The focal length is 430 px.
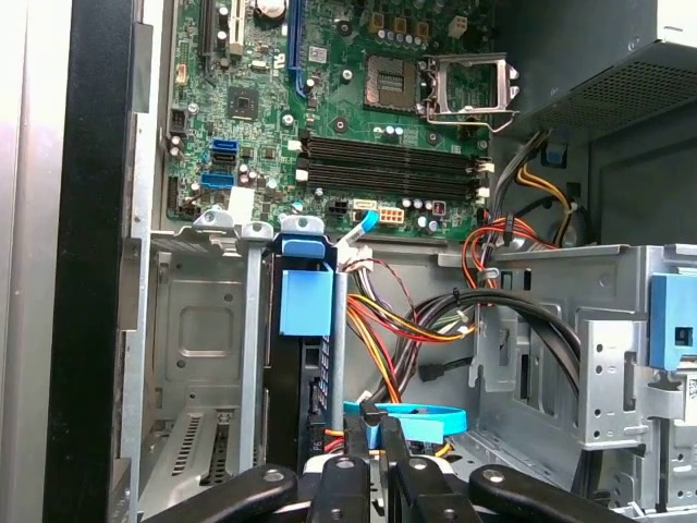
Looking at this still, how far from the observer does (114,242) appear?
142 mm

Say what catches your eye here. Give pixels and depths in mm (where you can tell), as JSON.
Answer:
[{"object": "thin blue cable", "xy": [430, 420]}, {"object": "motherboard", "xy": [359, 98], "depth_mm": 326}, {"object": "disk", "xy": [309, 392], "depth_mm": 178}, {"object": "blue latch", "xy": [305, 300], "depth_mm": 173}]

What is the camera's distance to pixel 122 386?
0.148 meters

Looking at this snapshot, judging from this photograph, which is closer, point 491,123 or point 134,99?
point 134,99

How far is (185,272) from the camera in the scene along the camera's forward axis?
1.011 feet

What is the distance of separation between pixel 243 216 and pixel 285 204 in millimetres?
73

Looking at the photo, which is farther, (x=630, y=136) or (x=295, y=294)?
(x=630, y=136)

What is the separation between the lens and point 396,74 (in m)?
0.332

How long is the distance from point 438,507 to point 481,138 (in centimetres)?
31.6

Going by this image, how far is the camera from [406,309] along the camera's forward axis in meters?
0.346

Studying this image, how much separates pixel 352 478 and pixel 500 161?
12.64 inches

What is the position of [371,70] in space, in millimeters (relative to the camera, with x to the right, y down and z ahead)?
(18, -150, 327)

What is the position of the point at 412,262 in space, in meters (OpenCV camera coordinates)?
(0.051, -0.004, 0.348)

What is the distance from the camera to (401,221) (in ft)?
1.059

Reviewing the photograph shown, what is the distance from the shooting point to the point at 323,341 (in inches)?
7.09

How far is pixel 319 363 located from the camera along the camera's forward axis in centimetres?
18.0

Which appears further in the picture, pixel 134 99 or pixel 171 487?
pixel 171 487

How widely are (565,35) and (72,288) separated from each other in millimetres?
317
